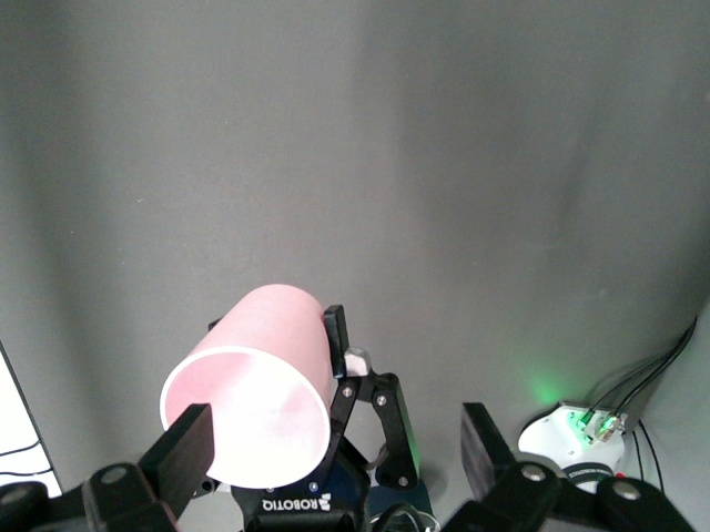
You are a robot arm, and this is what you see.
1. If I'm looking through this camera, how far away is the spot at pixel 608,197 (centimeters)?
It's roughly 62.3cm from the lens.
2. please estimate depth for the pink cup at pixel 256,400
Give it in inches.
About 8.7in from the camera.
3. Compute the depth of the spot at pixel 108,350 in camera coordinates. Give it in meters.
Depth: 0.669m.
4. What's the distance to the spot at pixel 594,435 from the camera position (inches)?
32.0in or so.
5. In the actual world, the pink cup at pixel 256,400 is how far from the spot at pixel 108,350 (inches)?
That's roughly 22.3in.
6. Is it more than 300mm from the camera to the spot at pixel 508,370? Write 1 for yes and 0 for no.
1
